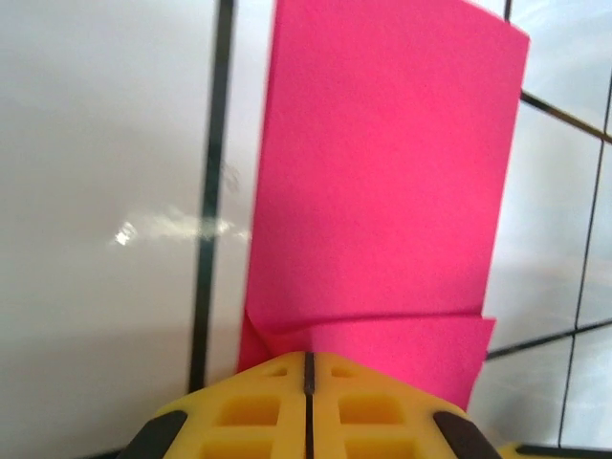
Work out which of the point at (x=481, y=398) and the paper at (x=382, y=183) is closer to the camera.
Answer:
The paper at (x=382, y=183) is closer to the camera.
